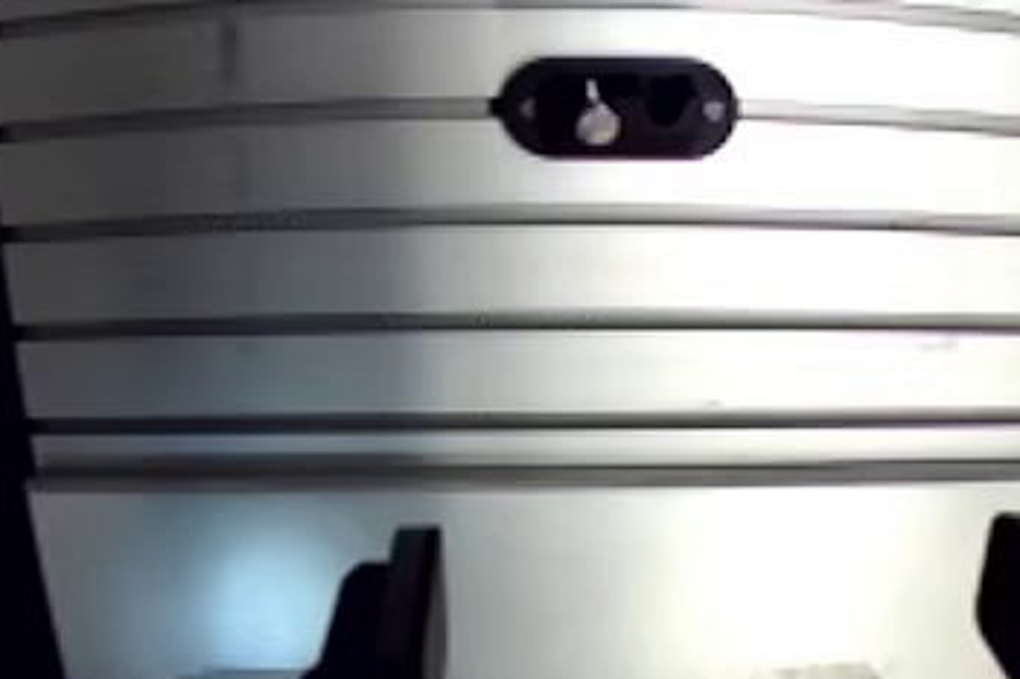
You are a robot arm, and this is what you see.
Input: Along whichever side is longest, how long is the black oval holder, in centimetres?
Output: I'd put the black oval holder at 10.9 cm.
